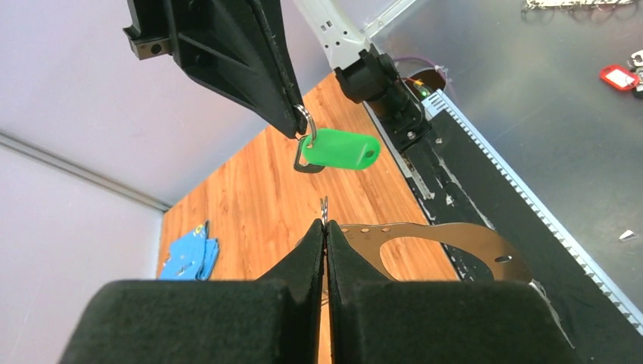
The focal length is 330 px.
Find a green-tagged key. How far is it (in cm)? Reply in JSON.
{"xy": [342, 149], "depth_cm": 16.9}
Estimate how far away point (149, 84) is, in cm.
78.3
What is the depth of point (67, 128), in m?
0.813
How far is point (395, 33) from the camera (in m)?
0.730
